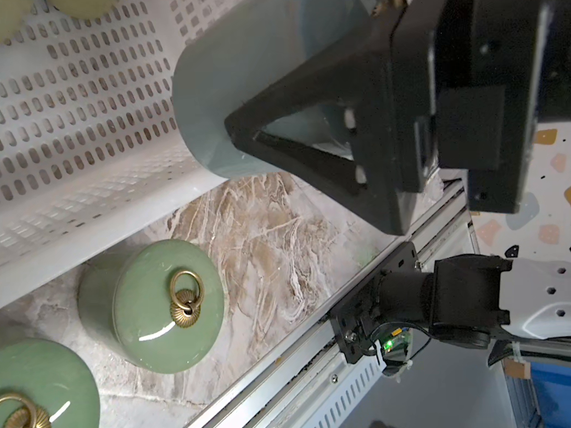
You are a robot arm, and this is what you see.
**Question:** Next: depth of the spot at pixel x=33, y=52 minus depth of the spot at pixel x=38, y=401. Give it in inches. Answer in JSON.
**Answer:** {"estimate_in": 3.6}

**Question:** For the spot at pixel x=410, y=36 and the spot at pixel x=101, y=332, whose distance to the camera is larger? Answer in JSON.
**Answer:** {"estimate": "spot at pixel x=101, y=332"}

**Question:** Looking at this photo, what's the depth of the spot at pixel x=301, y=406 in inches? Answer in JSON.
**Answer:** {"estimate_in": 16.2}

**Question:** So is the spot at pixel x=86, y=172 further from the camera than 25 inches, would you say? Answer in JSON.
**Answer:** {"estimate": false}

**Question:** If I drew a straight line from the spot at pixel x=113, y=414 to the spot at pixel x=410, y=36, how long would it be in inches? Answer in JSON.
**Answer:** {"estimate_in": 11.5}

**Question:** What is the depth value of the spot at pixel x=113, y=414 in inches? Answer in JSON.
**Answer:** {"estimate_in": 10.2}

